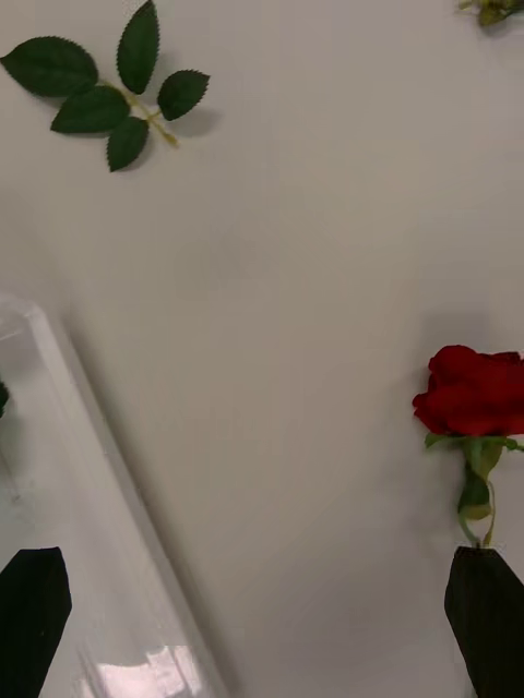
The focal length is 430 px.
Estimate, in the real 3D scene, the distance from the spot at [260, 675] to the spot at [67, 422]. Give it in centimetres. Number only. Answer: 22.5
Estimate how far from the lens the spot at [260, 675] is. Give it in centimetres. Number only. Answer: 30.1
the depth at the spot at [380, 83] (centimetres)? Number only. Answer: 36.5
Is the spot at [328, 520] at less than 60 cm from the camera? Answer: Yes.
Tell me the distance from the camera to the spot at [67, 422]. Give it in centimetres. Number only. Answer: 29.0
